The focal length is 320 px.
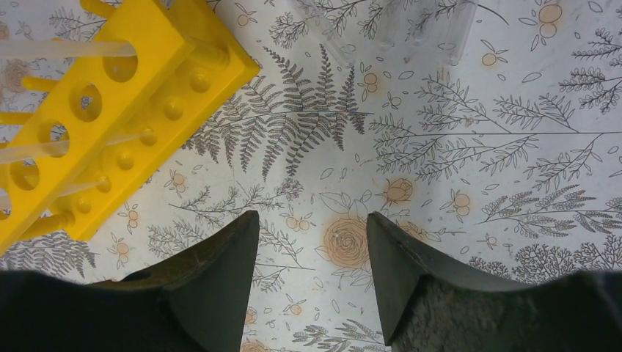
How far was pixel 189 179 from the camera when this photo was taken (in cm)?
27.0

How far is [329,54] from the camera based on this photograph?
0.230 m

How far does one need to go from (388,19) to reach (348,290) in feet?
0.677

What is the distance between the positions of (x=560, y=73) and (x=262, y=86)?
20.3cm

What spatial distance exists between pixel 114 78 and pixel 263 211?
0.456 feet

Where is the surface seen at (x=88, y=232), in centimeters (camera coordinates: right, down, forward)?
(-20.8, 4.8, 28.9)

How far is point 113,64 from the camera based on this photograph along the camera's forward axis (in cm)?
16.9

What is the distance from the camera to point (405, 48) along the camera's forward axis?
0.219 metres

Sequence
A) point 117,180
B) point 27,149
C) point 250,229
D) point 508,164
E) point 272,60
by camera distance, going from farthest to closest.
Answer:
point 117,180 > point 272,60 > point 508,164 > point 27,149 > point 250,229

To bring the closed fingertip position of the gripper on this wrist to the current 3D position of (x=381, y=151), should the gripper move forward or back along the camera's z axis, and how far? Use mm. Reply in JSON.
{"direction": "forward", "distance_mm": 85}

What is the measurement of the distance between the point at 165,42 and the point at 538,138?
0.236 m

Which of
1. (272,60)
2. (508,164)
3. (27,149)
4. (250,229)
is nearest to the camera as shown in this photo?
(250,229)

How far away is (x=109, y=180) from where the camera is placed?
0.883 feet

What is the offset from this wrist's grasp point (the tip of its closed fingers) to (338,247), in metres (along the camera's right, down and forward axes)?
(0.020, 0.036, 0.104)

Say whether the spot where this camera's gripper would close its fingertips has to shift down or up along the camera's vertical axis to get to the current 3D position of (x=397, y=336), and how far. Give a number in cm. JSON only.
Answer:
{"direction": "down", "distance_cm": 3.0}

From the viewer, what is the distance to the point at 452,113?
220 millimetres

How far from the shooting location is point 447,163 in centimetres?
22.6

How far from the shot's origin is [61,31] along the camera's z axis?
271 millimetres

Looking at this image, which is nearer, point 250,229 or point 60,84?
point 250,229

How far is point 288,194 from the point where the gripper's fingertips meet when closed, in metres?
0.107

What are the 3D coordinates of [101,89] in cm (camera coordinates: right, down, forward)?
(-11.4, -4.8, 16.9)

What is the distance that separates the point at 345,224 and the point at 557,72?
17.6cm

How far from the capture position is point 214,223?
0.272 metres

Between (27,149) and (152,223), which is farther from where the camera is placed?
(152,223)

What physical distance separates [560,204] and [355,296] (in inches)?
6.39

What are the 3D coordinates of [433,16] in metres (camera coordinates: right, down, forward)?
(0.080, -0.110, 0.212)

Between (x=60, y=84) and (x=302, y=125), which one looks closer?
(x=60, y=84)
